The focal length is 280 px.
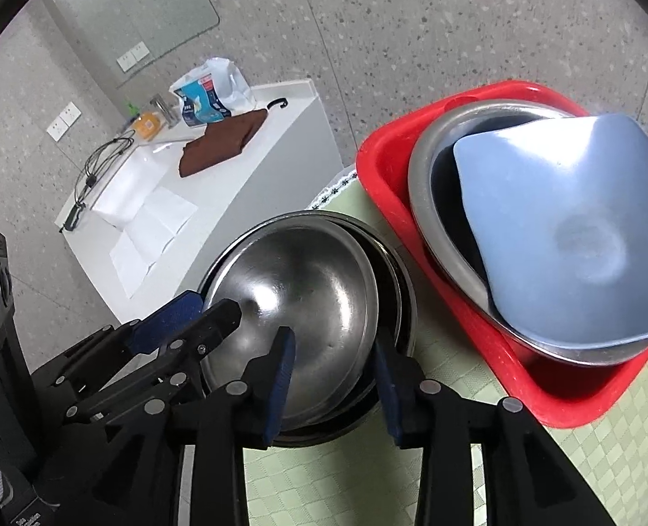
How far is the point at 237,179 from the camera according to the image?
47.2 centimetres

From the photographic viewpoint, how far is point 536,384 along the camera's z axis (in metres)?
0.086

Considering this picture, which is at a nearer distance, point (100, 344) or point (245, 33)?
point (100, 344)

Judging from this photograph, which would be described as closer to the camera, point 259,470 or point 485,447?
point 485,447

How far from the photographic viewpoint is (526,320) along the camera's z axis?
3.55 inches

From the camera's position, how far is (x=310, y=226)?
0.164 metres

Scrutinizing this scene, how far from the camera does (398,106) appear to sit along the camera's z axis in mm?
476

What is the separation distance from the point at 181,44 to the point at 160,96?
304mm

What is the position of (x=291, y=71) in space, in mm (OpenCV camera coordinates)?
(-74, -410, 496)

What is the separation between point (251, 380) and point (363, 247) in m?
0.094

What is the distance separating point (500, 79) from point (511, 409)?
19.01 inches

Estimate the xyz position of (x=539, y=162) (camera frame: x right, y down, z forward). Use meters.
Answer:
(0.150, -0.071, 0.143)

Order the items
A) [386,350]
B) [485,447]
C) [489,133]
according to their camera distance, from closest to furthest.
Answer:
[485,447] → [386,350] → [489,133]

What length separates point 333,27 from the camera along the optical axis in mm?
363

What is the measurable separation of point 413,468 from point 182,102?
83.3cm

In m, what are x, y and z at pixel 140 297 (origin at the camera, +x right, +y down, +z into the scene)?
(-0.329, 0.062, 0.420)

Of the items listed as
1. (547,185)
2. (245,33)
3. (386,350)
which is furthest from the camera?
(245,33)

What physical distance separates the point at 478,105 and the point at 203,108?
631mm

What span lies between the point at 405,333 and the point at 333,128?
1.969ft

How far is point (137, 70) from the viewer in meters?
0.616

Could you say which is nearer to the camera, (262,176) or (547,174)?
(547,174)

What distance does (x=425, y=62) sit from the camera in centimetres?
36.0

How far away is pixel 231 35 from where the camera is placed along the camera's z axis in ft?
1.437
